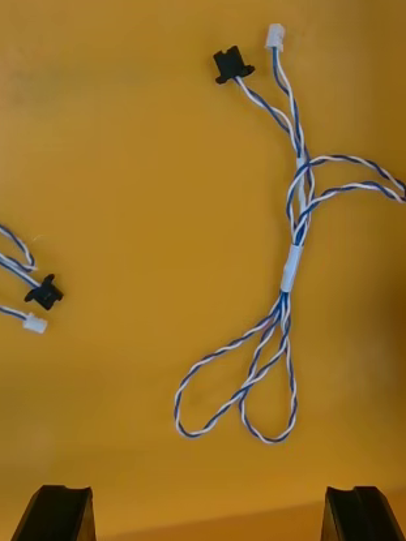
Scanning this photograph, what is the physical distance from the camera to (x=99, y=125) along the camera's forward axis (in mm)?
188

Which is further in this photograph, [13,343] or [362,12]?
[13,343]

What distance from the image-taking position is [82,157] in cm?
19.2

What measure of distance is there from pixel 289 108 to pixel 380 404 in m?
0.134

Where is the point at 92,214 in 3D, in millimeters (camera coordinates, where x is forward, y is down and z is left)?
(199, -22, 43)

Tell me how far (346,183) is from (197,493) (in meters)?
0.154

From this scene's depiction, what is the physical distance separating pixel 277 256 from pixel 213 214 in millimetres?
31

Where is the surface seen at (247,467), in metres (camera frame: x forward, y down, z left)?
(0.236, 0.089, -0.020)

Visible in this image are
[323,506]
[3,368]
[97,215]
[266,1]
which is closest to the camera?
[266,1]

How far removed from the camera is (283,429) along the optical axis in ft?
0.756

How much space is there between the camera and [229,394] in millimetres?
225

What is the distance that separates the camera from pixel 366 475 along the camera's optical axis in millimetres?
239

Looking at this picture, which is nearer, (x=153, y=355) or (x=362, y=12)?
(x=362, y=12)

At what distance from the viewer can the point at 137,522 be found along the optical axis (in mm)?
244

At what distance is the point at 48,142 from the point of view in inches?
7.48

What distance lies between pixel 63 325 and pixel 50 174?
0.203ft

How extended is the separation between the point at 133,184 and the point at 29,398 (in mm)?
104

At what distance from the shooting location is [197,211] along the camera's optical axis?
199 mm

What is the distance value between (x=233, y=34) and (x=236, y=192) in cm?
5.7

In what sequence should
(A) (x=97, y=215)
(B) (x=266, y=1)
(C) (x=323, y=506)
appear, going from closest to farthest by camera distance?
1. (B) (x=266, y=1)
2. (A) (x=97, y=215)
3. (C) (x=323, y=506)

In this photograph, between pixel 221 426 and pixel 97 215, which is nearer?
pixel 97 215

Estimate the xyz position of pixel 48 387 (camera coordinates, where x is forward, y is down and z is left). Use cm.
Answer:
(22.2, 5.0, 6.6)

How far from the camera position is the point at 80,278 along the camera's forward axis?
20.7 cm
